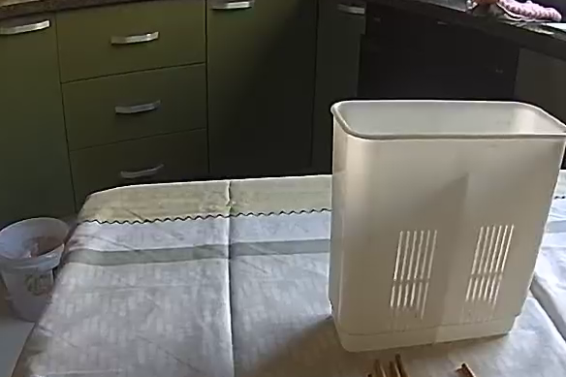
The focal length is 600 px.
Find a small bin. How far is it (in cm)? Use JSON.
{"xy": [444, 191], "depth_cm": 34.9}
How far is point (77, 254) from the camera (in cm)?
49.7
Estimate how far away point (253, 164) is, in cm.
213.7
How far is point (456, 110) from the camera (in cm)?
39.4
